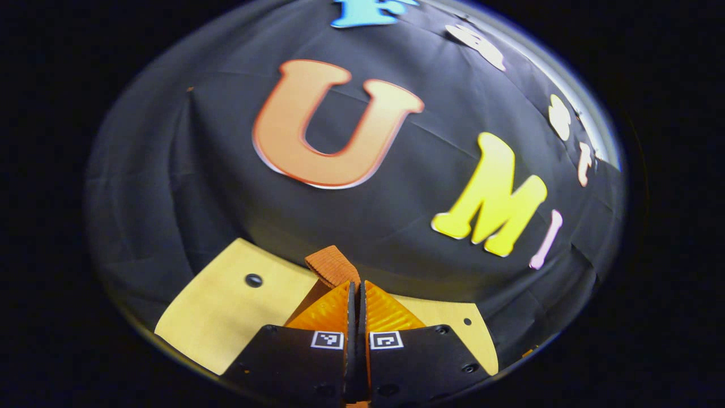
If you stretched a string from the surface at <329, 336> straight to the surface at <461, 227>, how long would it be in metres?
Around 0.410 m, point to point.
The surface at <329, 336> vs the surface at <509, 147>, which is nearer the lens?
That's the surface at <329, 336>.
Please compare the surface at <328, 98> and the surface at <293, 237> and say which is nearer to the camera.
It looks like the surface at <328, 98> is nearer.
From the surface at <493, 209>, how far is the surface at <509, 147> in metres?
Roughly 0.188 m.
